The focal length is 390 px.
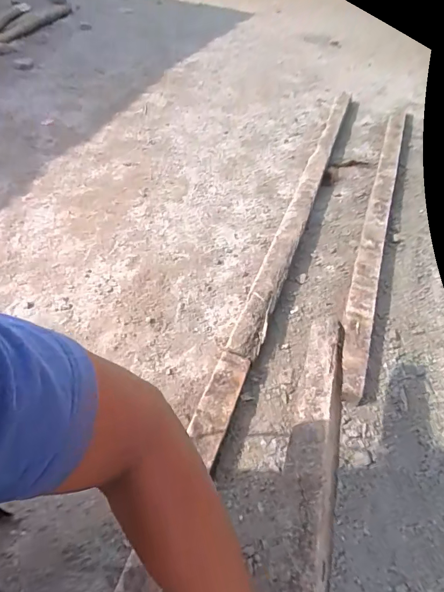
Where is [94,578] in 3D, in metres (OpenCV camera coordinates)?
(-0.169, 0.377, 0.514)

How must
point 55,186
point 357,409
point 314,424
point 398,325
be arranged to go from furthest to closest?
point 55,186, point 398,325, point 357,409, point 314,424

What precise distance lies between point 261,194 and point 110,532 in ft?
3.039

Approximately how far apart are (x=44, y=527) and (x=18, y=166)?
3.315 ft

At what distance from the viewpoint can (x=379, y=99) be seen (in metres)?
1.627

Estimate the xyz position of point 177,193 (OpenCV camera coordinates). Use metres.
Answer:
(-0.130, -0.301, 1.133)

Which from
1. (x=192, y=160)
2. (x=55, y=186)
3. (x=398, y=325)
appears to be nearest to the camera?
(x=398, y=325)

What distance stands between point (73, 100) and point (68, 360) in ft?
5.394

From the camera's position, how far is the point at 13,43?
5.780ft

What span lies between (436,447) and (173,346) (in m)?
0.498

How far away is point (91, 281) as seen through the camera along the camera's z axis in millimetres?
882

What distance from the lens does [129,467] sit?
258mm

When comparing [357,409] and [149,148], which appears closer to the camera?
[357,409]

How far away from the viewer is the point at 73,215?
1.040 m

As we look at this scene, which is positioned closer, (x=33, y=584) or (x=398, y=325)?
(x=33, y=584)

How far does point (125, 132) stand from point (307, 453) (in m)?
1.228

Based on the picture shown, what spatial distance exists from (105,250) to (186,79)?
1.149 m

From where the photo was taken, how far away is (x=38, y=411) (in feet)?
0.586

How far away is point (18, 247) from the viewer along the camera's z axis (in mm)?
938

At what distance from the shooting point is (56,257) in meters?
0.931

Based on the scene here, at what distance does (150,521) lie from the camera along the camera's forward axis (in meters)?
0.269

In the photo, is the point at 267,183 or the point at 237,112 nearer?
the point at 267,183

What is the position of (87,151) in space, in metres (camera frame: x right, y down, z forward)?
(-0.442, -0.478, 1.273)
